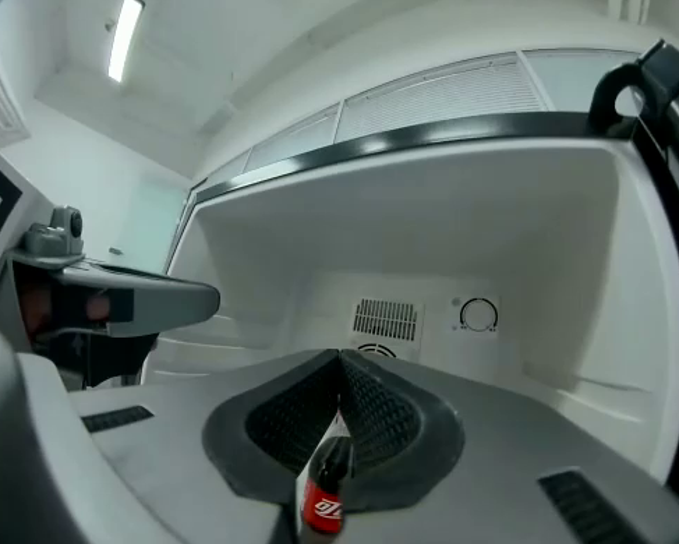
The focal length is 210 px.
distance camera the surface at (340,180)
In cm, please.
Depth: 12.3 cm.
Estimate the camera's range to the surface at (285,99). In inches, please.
65.1 in from the camera.
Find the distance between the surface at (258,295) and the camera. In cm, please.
Estimated at 31.9 cm.
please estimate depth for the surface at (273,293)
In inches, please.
I'd estimate 13.5 in.
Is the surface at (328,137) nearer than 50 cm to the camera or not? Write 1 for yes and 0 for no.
0
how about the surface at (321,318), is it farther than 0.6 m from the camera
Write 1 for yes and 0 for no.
0
